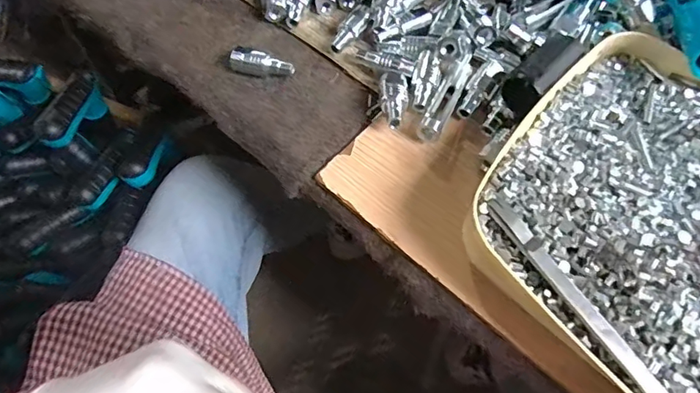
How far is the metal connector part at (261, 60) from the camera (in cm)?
41.9
